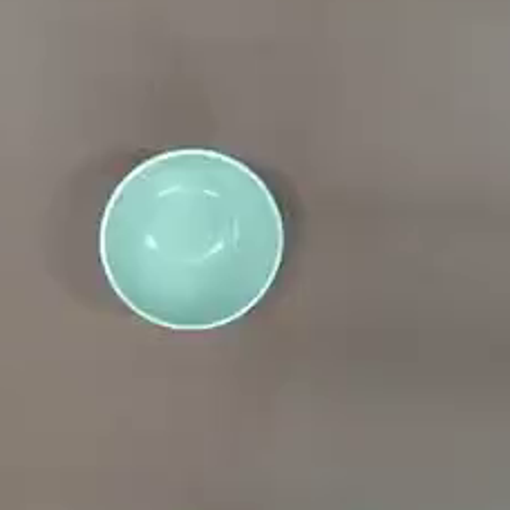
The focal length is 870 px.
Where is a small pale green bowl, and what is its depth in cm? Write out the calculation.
Position in the image: (193, 235)
Edges: (127, 303), (256, 175)
Span in the image = √((256 - 127)² + (303 - 175)²) = 182 px
Real span ≈ 12.2 cm
Depth = focal length × real span / span in the image = 870 × 12.2 / 182 = 58.3 cm
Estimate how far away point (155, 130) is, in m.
0.612
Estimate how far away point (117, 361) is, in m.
0.644
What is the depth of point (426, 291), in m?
0.633
